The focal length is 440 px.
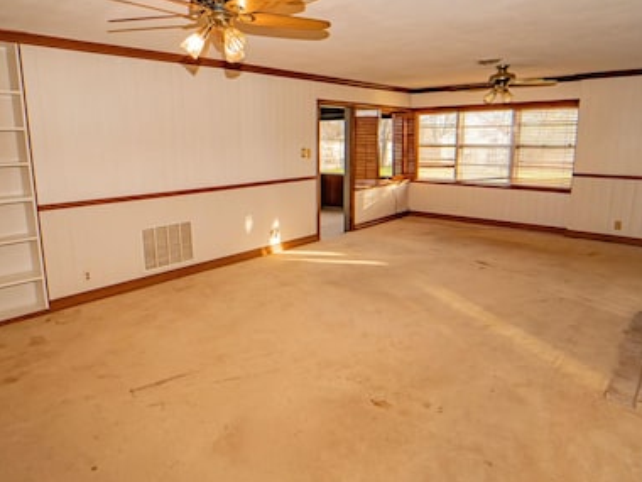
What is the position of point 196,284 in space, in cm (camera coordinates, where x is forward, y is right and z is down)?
(483, -138, 47)

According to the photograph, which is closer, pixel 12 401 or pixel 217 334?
pixel 12 401

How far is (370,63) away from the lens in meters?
5.29

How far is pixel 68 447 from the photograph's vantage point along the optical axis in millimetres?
2354

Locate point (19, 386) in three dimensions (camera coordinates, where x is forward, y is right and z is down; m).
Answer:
(2.87, -1.99, 0.95)

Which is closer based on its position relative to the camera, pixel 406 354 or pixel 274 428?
pixel 274 428

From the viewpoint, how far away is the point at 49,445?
2359 millimetres

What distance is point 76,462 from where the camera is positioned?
2257mm

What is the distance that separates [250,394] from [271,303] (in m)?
1.52

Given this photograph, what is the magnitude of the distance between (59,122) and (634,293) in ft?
19.0

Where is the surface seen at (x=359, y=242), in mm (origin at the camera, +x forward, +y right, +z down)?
(6732, 543, 3)

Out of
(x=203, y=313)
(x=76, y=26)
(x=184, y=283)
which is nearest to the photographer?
(x=76, y=26)

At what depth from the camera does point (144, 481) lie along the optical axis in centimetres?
217

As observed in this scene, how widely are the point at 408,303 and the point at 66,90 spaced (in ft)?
12.3

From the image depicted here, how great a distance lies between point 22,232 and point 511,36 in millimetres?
4744

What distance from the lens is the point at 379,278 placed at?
507cm

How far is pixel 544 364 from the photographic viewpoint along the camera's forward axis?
10.8ft

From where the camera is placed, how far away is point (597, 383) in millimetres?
3065

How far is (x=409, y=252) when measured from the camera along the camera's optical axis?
6151 mm

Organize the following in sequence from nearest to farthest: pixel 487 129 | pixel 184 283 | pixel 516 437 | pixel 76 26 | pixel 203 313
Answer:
pixel 516 437 → pixel 76 26 → pixel 203 313 → pixel 184 283 → pixel 487 129

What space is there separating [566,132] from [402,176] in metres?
2.79

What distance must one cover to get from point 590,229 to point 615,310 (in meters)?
3.24
